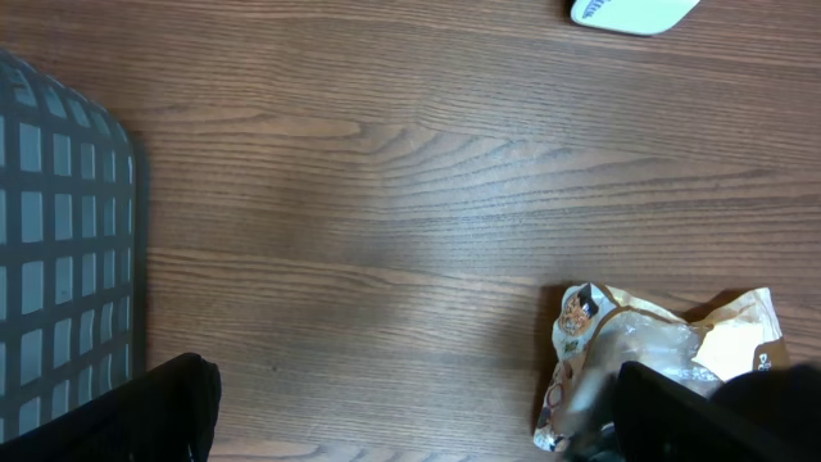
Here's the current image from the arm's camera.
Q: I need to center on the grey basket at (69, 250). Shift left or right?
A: Left
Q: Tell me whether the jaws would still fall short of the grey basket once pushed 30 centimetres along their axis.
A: No
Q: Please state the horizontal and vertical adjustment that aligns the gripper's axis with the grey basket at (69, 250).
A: 19.6 centimetres to the left, then 4.1 centimetres down
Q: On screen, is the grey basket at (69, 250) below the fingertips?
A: No
